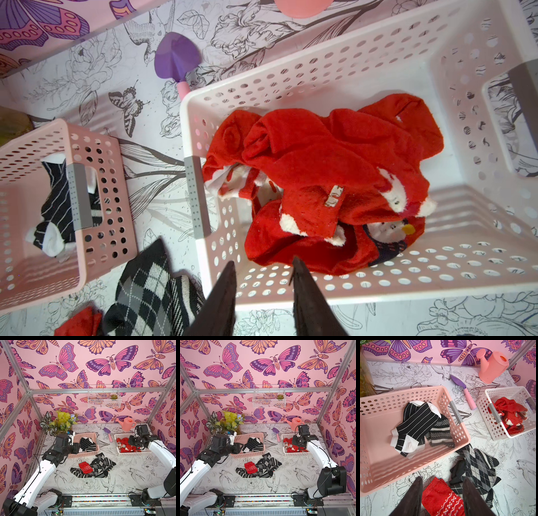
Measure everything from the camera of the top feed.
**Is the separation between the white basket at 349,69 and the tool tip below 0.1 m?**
No.

